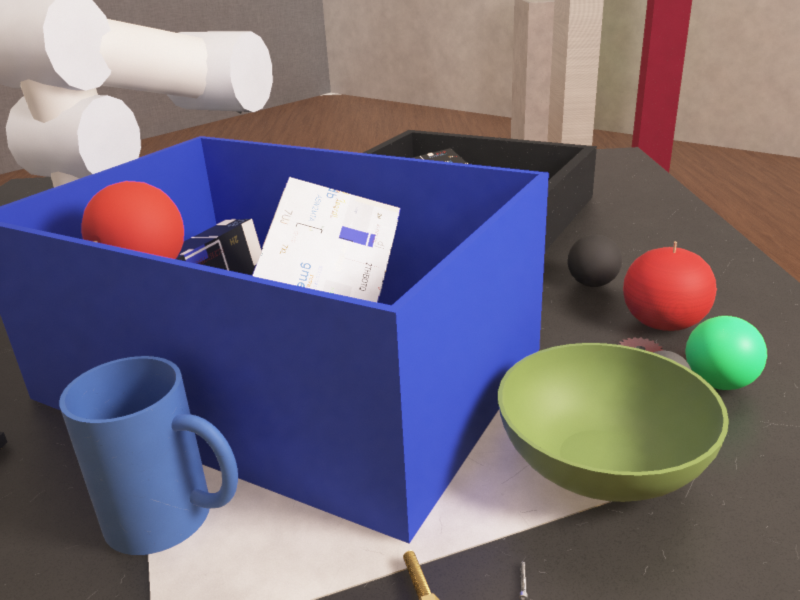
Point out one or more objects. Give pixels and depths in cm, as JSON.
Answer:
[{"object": "mug", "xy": [143, 453], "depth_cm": 41.7}, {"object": "bolt", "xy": [417, 576], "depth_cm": 41.3}]

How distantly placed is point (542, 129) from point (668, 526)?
290.8 centimetres

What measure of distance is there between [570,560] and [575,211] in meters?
0.592

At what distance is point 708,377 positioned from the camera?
1.840 ft

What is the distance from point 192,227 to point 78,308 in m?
0.243

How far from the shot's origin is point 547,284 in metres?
0.768

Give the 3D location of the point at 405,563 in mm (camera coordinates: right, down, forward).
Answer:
(3, 162, 426)

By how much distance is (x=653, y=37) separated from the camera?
2564 millimetres

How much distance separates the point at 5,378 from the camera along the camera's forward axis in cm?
64.9

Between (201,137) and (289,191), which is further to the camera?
(201,137)

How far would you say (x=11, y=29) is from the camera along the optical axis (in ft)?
2.394

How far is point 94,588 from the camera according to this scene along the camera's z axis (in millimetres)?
429

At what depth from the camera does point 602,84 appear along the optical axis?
11.765ft

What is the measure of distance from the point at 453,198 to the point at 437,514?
277 millimetres

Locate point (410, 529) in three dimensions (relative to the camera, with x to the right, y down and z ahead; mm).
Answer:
(7, 147, 444)

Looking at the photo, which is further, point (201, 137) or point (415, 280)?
point (201, 137)

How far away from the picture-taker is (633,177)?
3.542ft

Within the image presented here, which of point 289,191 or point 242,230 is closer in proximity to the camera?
point 289,191
